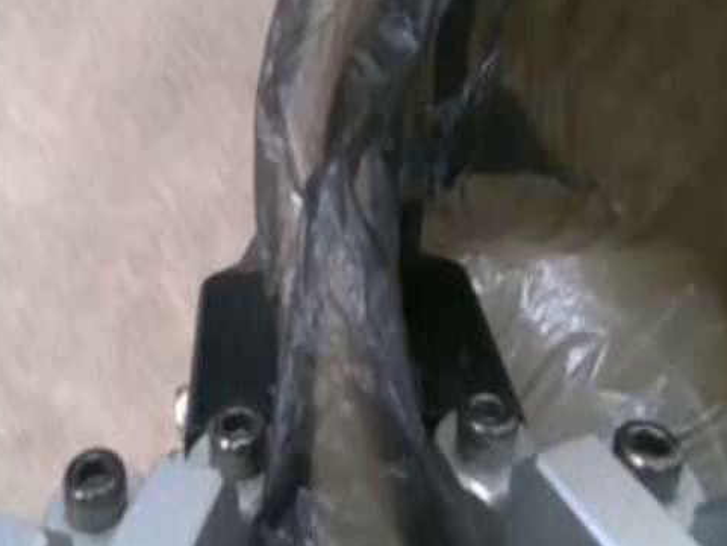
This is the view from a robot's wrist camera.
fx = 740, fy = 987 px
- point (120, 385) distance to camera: 33.8 cm
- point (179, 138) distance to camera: 38.1 cm
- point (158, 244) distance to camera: 36.2 cm
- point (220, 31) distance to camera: 40.5 cm
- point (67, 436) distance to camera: 32.7 cm
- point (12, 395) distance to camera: 32.9 cm
